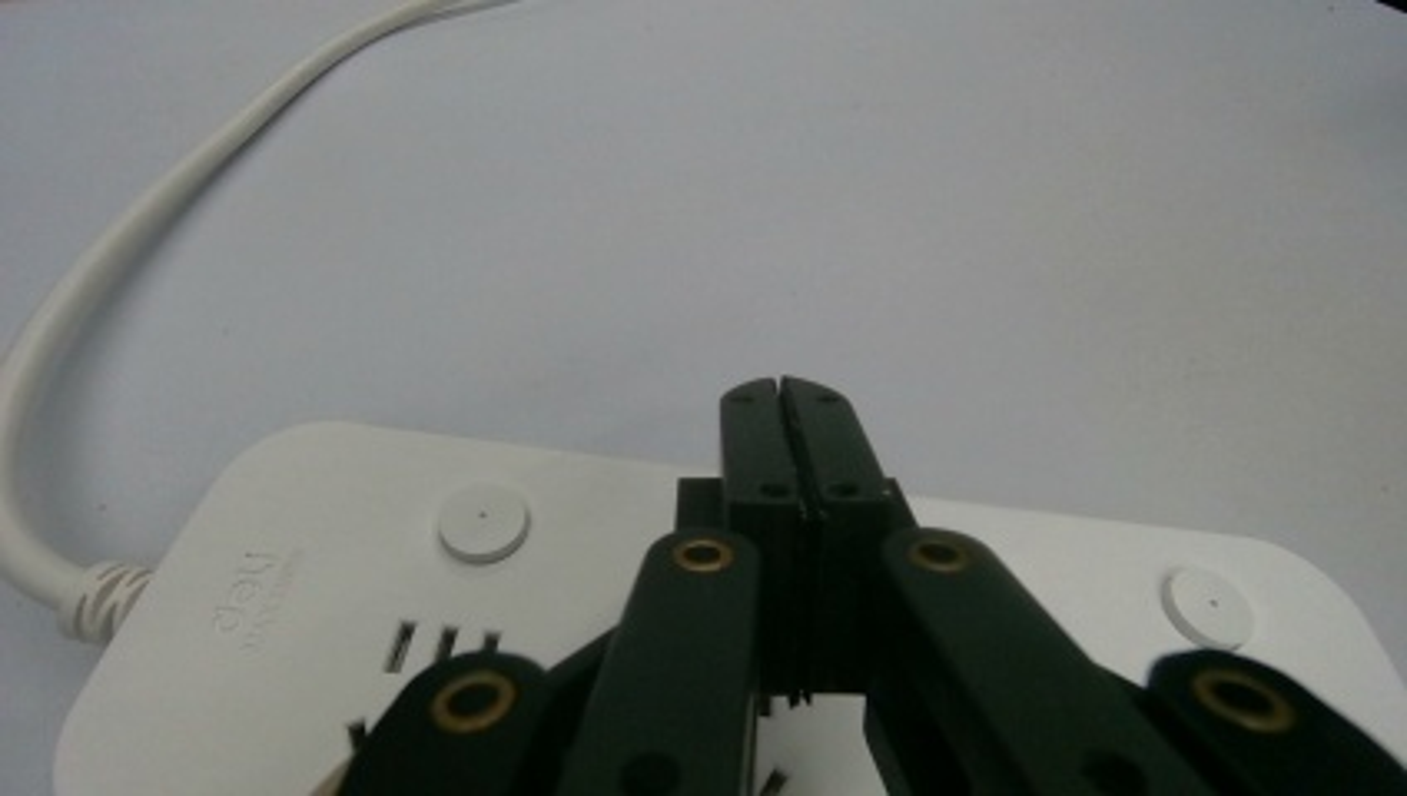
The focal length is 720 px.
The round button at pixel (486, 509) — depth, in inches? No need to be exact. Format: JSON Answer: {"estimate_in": 5}
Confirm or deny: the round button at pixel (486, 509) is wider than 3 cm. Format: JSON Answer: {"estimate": false}
